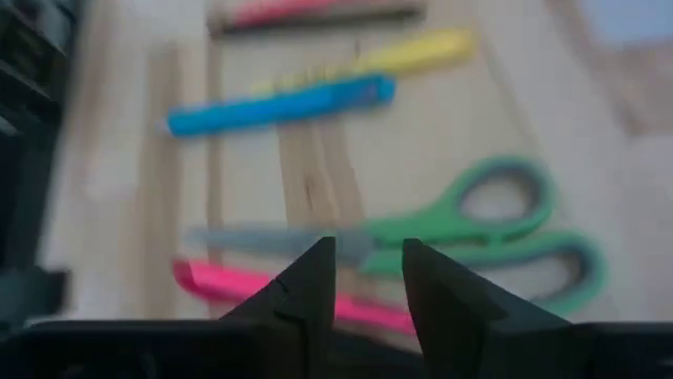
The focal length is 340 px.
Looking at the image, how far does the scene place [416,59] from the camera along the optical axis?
0.641 feet

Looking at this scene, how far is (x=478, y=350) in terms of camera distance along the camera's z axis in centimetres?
6.0

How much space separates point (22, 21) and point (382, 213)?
0.810ft

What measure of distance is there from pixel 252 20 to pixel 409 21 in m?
0.105

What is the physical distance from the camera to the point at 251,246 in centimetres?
17.4

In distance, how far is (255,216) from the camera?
18.0 cm

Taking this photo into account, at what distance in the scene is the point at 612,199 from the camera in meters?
0.159

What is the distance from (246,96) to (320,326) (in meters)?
0.172

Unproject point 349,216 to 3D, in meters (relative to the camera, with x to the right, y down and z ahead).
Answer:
(0.006, 0.012, 0.173)

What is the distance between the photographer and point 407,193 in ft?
0.569

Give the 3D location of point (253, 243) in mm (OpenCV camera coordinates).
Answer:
(-43, 26, 174)

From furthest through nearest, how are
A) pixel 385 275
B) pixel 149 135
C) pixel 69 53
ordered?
pixel 69 53, pixel 149 135, pixel 385 275

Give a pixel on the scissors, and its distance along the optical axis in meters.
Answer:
(463, 225), 0.153 meters

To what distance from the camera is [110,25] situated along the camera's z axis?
0.839 ft

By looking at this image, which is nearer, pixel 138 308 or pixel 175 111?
pixel 138 308

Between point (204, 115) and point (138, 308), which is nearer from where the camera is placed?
point (138, 308)

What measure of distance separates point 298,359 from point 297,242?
4.62 inches

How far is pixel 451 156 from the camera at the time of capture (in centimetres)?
17.8
